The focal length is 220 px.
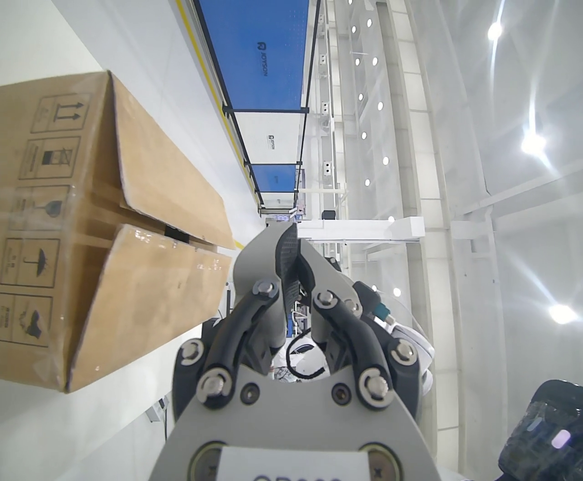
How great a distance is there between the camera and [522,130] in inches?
138.72

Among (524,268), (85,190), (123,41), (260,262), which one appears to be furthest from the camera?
(524,268)

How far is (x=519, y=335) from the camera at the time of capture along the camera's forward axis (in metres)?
3.65

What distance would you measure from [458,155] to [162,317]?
6.33 meters

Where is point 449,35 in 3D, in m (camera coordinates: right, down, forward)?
(3.591, -4.878, 4.680)

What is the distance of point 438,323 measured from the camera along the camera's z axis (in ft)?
16.18

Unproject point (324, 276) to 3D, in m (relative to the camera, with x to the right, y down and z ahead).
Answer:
(0.012, 0.017, 0.101)

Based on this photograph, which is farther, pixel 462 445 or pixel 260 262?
pixel 462 445

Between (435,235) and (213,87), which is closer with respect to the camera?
(213,87)

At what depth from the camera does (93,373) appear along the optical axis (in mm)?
149

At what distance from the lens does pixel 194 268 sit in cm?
30.1

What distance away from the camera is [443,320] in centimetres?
494.5

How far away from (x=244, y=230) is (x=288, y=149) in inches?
68.98

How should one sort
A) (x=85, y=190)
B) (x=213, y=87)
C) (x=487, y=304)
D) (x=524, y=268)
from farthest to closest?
(x=487, y=304)
(x=524, y=268)
(x=213, y=87)
(x=85, y=190)

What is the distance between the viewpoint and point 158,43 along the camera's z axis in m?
1.36

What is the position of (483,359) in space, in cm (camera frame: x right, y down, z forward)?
(385.4, 248.8, 427.0)

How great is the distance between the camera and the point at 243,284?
0.324ft

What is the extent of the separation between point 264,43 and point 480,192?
191.93 inches

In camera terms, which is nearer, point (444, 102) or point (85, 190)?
point (85, 190)

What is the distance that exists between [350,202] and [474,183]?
3.56 metres

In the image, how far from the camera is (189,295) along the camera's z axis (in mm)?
297

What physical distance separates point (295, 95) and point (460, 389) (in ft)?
22.30

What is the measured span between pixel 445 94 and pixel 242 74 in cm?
528.7
